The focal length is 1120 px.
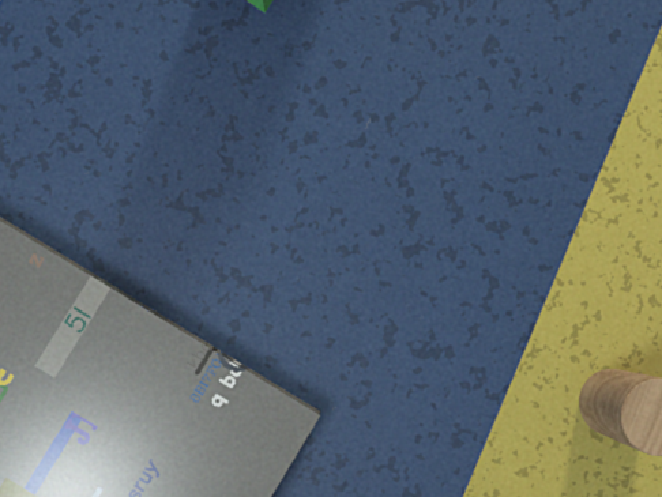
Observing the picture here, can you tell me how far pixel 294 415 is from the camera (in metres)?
0.468

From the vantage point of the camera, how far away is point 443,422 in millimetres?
487

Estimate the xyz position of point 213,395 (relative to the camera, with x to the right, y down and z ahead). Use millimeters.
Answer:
(-49, 61, 468)

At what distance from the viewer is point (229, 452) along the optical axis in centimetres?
46.6

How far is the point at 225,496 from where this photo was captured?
46.5 centimetres

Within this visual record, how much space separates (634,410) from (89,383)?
22.0 centimetres

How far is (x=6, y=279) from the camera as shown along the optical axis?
46.9 cm

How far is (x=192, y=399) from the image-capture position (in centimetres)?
46.7

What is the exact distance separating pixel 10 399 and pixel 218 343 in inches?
3.51

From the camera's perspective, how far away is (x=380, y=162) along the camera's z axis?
1.618ft

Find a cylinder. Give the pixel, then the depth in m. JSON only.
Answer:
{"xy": [639, 410], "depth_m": 0.420}

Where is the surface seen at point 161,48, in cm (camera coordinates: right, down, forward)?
(-7.5, -8.8, 49.5)

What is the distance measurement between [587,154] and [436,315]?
0.323 feet

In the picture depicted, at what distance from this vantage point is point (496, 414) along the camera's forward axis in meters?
0.488
